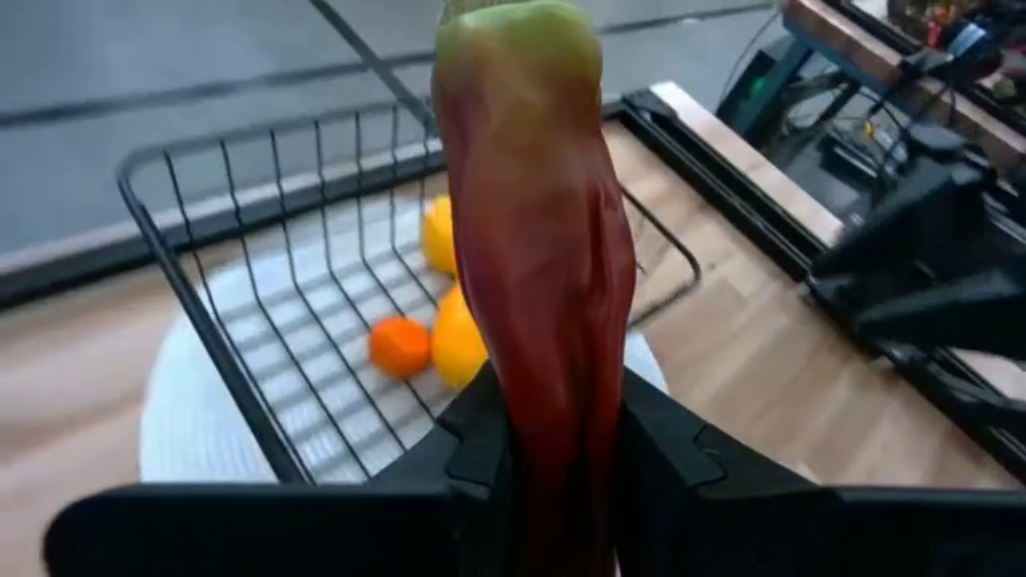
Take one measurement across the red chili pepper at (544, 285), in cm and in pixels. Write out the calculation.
True size ≈ 2.7 cm
Opposite edges: (467, 299), (633, 271)
Size in pixels = √((633 − 467)² + (299 − 271)²) = 168 px
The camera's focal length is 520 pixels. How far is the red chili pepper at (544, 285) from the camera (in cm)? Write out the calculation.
Depth = focal length × true size ÷ size in pixels = 520 × 2.7 ÷ 168 = 8.4 cm
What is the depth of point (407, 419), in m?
0.357
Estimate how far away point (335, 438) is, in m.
0.334
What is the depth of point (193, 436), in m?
0.310
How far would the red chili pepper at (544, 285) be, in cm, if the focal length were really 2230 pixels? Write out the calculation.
Depth = focal length × true size ÷ size in pixels = 2230 × 2.7 ÷ 168 = 35.8 cm
